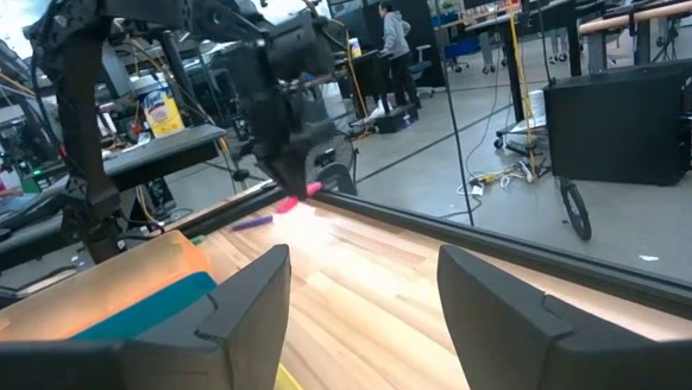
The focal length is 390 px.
The camera sees the surface at column 366, row 319 at a depth of 384 millimetres.
Between the surface at column 73, row 129 and the surface at column 12, row 268, the object deeper in the scene is the surface at column 12, row 268.
Judging by eye, the surface at column 490, row 221 is 2022 millimetres from the camera.
The surface at column 164, row 241 and the surface at column 553, row 120 sit about 2150 millimetres from each other.
From the lens, the surface at column 553, row 120 is about 2136 millimetres away.
The camera sees the surface at column 43, row 17 at a depth of 486 millimetres.
A straight line from the surface at column 12, row 268 to the surface at column 490, row 221 would be 1923 millimetres long.
